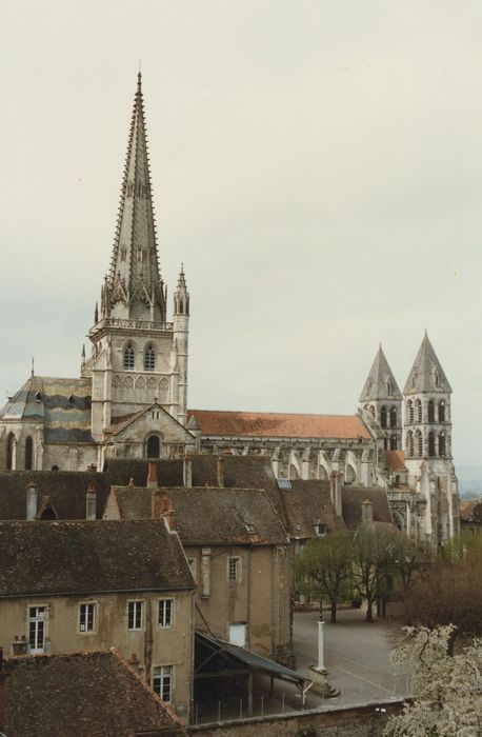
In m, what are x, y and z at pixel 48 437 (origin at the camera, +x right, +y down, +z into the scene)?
(-16.62, 5.96, 71.06)

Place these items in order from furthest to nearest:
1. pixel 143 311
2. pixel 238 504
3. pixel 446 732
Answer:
pixel 143 311 → pixel 238 504 → pixel 446 732

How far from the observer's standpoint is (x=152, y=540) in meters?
30.9

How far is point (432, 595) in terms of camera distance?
39500 millimetres

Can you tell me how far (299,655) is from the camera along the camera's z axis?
127 feet

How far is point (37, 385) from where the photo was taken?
72500 millimetres

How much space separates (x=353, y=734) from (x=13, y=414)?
49205mm

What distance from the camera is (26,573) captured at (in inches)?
1095

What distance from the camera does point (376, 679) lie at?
3453cm

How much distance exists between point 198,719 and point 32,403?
46250 mm

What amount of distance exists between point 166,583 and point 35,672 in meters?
8.44

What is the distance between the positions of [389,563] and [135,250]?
41.4m

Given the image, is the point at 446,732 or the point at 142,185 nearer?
the point at 446,732

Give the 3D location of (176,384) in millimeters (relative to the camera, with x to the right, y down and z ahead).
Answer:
(-5983, 1508, 75938)

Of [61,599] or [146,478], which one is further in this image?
[146,478]

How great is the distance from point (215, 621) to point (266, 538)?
13.9ft

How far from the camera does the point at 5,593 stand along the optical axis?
26.9 m

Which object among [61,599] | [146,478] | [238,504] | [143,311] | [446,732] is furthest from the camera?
[143,311]

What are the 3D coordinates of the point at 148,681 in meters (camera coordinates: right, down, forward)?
(-3.21, 10.92, 28.64)

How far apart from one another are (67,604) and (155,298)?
169 feet

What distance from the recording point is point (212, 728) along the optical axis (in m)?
26.0

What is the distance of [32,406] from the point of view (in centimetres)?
7081

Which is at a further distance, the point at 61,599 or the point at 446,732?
the point at 61,599
